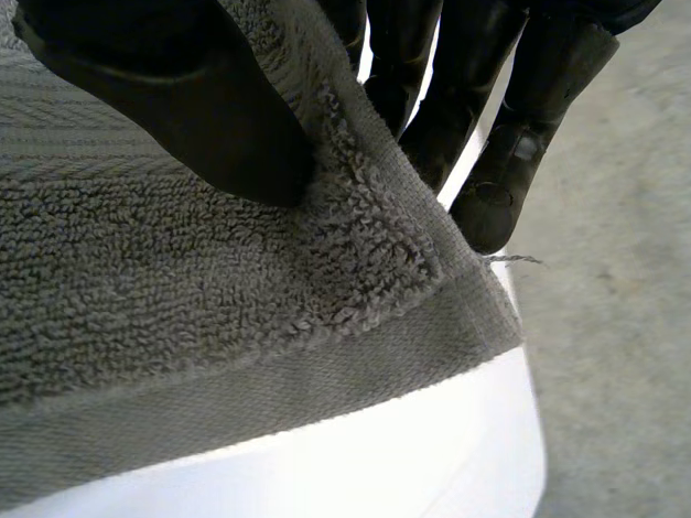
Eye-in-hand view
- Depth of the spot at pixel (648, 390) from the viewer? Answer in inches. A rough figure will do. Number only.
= 19
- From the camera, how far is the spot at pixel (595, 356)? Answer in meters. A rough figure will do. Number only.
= 0.52
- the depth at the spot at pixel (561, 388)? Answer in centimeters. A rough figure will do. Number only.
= 55
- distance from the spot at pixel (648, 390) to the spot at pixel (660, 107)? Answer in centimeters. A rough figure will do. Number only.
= 31
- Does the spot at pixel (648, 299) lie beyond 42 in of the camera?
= Nope.
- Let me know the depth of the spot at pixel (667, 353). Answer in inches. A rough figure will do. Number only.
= 19
